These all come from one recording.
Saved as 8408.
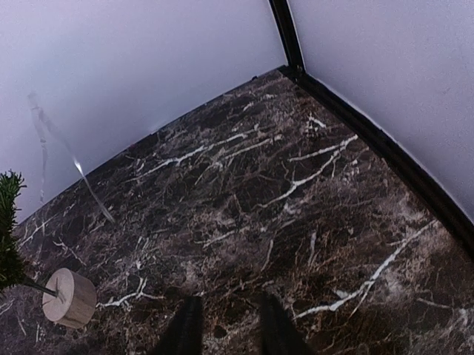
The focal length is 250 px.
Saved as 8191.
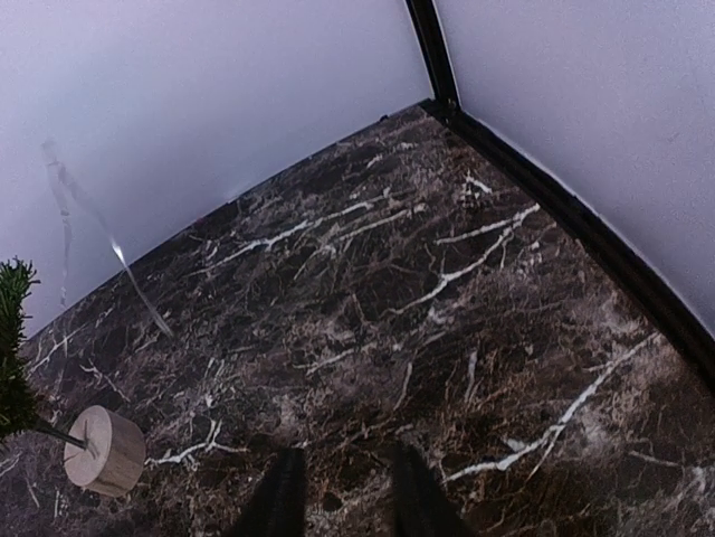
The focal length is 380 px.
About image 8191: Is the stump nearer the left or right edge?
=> Left.
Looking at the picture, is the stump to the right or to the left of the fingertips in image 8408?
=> Left.
